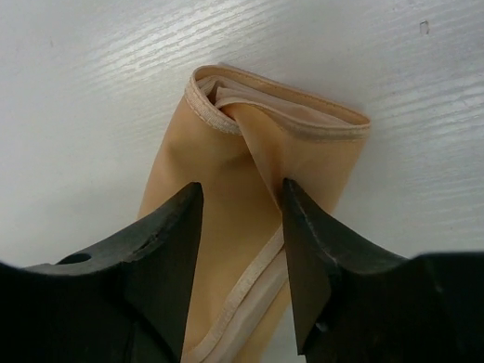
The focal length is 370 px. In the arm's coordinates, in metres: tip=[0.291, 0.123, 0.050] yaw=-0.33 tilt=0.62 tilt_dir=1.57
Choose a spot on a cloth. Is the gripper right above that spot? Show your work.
Cloth: at (245, 131)
Going straight down, the gripper lands at: (250, 177)
Gap right in the picture ≈ 0.001 m
Gap up in the picture ≈ 0.024 m
Picture right, in the arm's axes = (cos(yaw), sin(yaw)) = (cos(-0.33), sin(-0.33)) = (0.946, -0.324)
Picture up, in the arm's axes = (-sin(yaw), cos(yaw)) = (0.324, 0.946)
Move = gap right * picture right + gap up * picture up = 0.001 * (0.946, -0.324) + 0.024 * (0.324, 0.946) = (0.009, 0.022) m
Goal = tip + move = (0.291, 0.123) + (0.009, 0.022) = (0.300, 0.145) m
Length of the move = sqrt(0.009^2 + 0.022^2) = 0.024 m
Lined up (within 0.02 m)? 0.024 >= 0.02, so no
